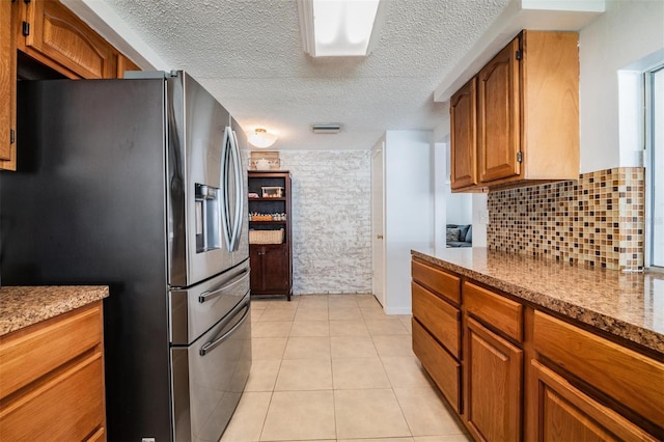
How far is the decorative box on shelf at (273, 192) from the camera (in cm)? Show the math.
Opposite edges: (261, 192), (283, 192)
Actual size ≈ 32.7 cm
Size in pixels = 283 - 261 = 22 px
Focal length ≈ 280 px
Distance = focal length × actual size / size in pixels = 280 × 32.7 / 22 = 416.2 cm
